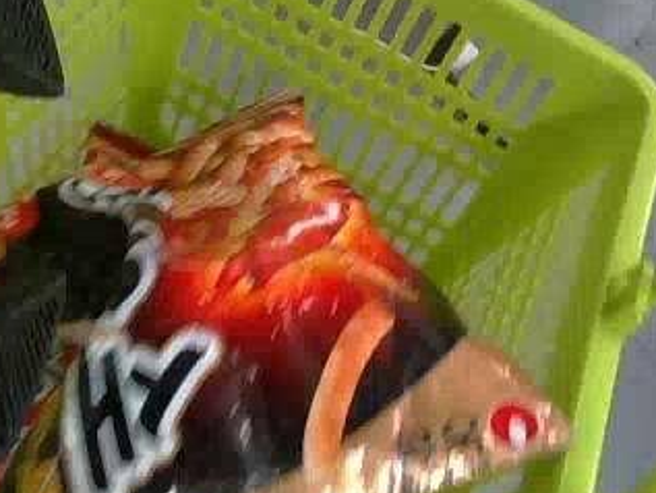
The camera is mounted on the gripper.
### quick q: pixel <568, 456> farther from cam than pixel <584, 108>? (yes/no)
No

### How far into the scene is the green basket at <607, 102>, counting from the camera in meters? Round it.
0.36 meters

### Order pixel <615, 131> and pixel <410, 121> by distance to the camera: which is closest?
Pixel <615, 131>

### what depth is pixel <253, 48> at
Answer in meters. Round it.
0.43 meters

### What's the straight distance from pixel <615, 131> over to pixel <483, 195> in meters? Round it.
0.10 meters

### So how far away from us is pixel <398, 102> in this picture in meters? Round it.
0.42 meters

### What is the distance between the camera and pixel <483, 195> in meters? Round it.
0.44 meters

